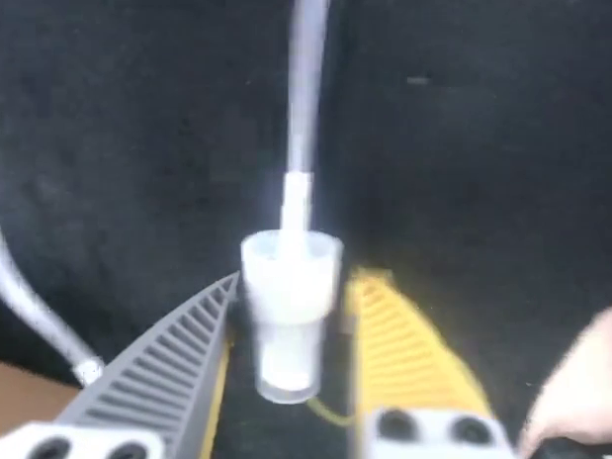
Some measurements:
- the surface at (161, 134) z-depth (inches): 4.8
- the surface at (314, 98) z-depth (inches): 4.7
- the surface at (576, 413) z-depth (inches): 5.5
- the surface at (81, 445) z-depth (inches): 2.7
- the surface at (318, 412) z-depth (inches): 5.8
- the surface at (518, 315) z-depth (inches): 5.4
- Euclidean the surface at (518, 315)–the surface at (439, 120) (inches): 2.5
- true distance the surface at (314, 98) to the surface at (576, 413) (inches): 4.9
